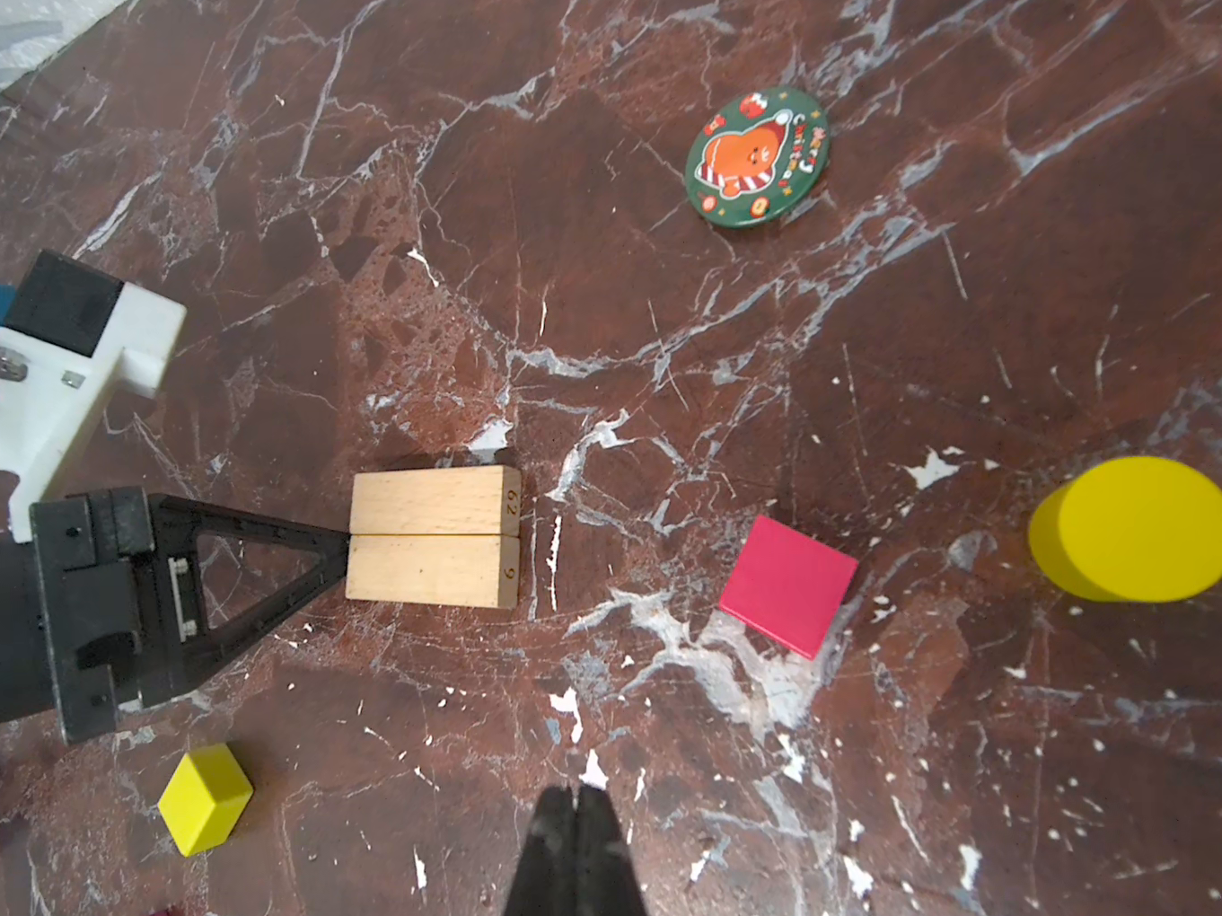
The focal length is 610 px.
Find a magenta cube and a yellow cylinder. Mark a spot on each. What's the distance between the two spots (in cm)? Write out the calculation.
Magenta cube: at (788, 586), depth ~ 17.8 cm
Yellow cylinder: at (1134, 528), depth ~ 13.4 cm
Offset in the image plane ~ 6.4 cm
Depth offset = 17.8 - 13.4 = 4.4 cm
Distance = sqrt(offset in the image plane**2 + depth offset**2) = sqrt(6.4**2 + 4.4**2) = 7.8 cm
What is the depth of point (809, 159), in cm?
20.3
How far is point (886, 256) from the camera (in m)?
0.20
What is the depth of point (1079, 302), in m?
0.17
